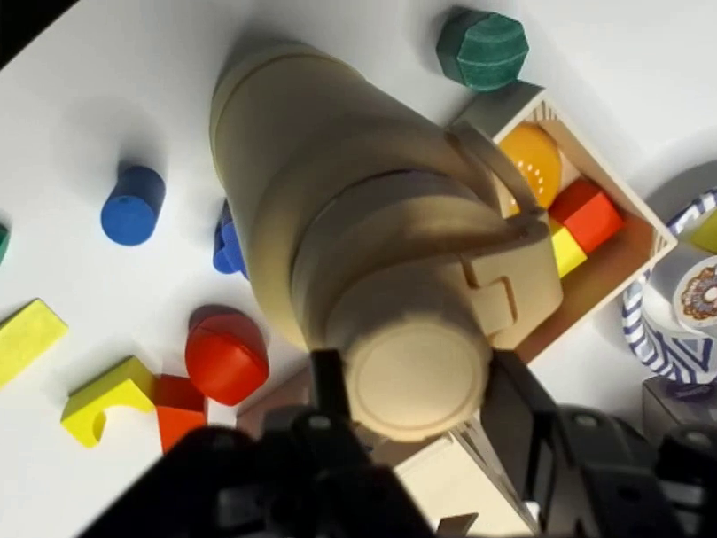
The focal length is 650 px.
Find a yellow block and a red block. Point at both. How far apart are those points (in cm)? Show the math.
Yellow block: pixel (15, 345), depth ≈ 44.7 cm
Red block: pixel (227, 358), depth ≈ 41.9 cm
Difference in the image plane ≈ 14.9 cm
Depth difference = 44.7 - 41.9 = 2.8 cm
Distance = sqrt(difference in the image plane^2 + depth difference^2) = sqrt(14.9^2 + 2.8^2) = 15.2 cm
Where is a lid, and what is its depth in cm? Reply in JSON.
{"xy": [416, 378], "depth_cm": 16.1}
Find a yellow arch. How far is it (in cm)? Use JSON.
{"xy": [105, 397], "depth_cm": 45.1}
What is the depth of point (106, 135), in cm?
39.6
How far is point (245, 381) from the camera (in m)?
0.428
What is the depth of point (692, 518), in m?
0.118
